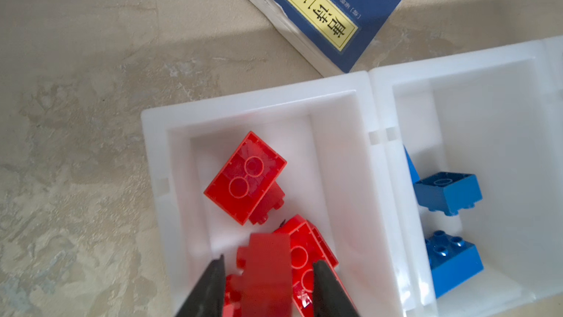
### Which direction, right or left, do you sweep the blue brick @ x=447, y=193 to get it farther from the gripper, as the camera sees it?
right

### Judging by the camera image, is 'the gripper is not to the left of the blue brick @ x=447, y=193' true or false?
false

